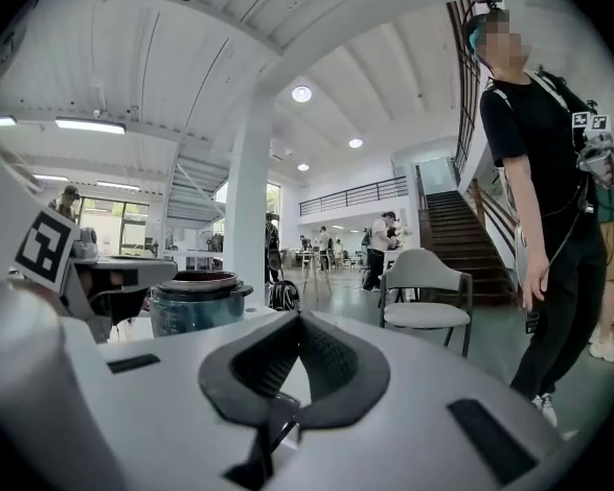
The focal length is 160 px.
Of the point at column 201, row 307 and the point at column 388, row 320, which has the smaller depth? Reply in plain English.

The point at column 201, row 307 is closest.

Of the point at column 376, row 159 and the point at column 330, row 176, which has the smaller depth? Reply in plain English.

The point at column 376, row 159 is closest.

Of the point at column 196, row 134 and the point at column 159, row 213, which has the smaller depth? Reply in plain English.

The point at column 196, row 134 is closest.

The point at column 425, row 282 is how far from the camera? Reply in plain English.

Close to 0.87 metres.

